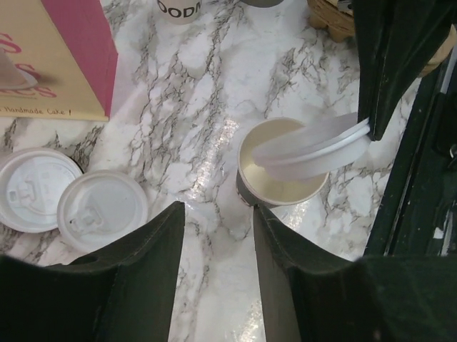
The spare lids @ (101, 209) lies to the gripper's left.
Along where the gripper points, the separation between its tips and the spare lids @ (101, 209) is 9 cm.
